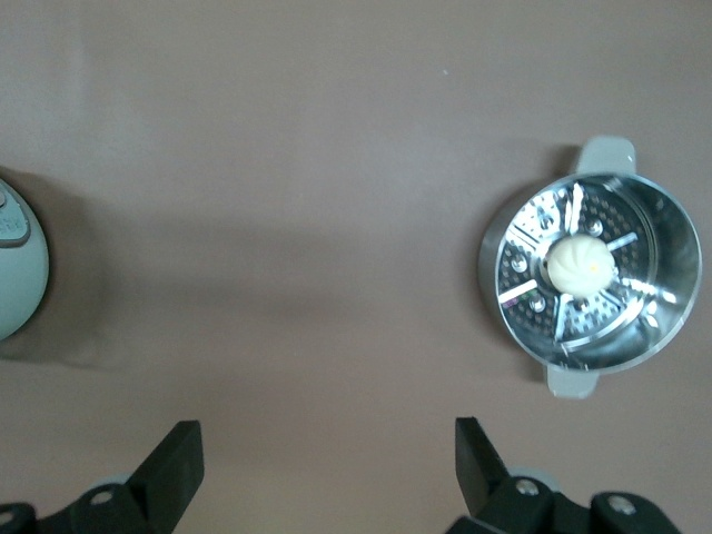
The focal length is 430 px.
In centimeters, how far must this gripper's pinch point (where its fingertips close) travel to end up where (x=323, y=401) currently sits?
45.8

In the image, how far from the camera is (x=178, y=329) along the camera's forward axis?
0.59 m

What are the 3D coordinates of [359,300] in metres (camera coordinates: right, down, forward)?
(0.002, 0.043, 0.579)

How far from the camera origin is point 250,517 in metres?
0.63

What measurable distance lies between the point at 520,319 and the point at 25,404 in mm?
706

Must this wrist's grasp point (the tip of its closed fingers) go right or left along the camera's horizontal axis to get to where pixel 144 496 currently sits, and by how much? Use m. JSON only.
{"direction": "left", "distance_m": 0.046}

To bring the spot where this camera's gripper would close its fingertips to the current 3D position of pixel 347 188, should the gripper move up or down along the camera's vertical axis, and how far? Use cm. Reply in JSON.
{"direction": "up", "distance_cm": 16.3}

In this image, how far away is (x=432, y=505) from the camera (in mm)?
625

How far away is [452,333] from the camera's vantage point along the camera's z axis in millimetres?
584

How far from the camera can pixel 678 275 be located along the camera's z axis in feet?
1.68

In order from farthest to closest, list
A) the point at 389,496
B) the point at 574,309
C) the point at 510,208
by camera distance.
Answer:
the point at 389,496 > the point at 574,309 > the point at 510,208

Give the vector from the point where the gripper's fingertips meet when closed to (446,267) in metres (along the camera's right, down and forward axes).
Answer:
(0.127, -0.061, 0.407)

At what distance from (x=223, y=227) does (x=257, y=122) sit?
0.465 ft

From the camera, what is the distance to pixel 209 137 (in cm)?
54.9

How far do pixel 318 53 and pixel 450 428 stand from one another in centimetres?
52.9

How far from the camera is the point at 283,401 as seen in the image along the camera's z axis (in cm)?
60.3

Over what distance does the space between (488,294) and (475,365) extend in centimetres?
11.9

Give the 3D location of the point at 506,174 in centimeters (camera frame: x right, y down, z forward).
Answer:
(18.9, -12.1, 55.0)

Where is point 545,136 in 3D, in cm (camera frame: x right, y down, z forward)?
(23.6, -16.8, 54.1)

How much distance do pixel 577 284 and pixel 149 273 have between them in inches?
21.84

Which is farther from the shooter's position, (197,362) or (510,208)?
(197,362)

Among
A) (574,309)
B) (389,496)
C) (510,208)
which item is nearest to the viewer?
(510,208)

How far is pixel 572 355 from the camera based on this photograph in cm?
56.1

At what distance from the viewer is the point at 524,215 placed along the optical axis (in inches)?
21.86

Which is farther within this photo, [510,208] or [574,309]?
[574,309]

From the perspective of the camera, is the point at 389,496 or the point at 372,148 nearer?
the point at 372,148

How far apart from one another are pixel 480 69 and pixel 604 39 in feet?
0.51
